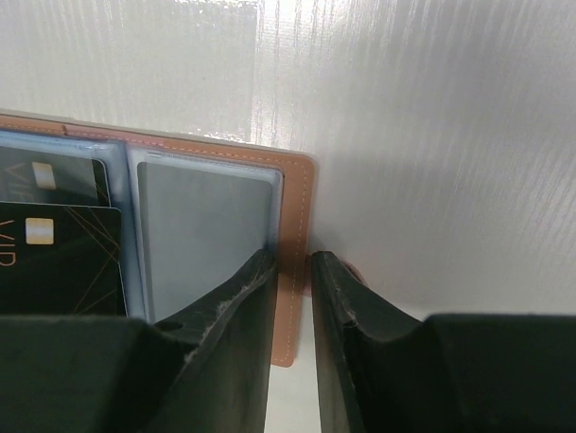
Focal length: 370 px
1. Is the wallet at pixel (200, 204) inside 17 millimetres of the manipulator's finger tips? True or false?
False
